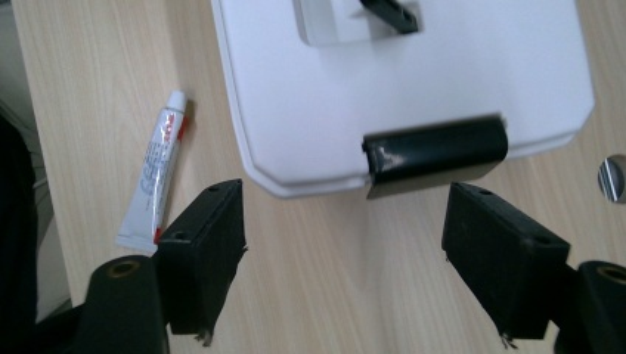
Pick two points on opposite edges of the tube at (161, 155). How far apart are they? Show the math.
Actual size ~ 13.6 cm
Edges: (134, 248), (181, 92)
Size in the image = sqrt((181 - 134)**2 + (248 - 92)**2) = 163 px
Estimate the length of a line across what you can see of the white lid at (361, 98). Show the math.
Actual size ~ 17.5 cm
Edges: (228, 98), (592, 98)
Size in the image = 592 - 228 = 364 px
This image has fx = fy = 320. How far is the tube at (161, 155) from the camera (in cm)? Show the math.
Distance = focal length * actual size / size in the image = 320 * 13.6 / 163 = 26.7 cm
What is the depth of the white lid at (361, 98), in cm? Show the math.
Distance = focal length * actual size / size in the image = 320 * 17.5 / 364 = 15.4 cm
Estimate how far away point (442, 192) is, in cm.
30.1
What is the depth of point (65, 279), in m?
0.336
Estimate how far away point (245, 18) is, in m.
0.142
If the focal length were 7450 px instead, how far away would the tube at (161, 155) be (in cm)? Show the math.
Distance = focal length * actual size / size in the image = 7450 * 13.6 / 163 = 621.6 cm
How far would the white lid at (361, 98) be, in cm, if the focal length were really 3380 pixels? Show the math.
Distance = focal length * actual size / size in the image = 3380 * 17.5 / 364 = 162.5 cm
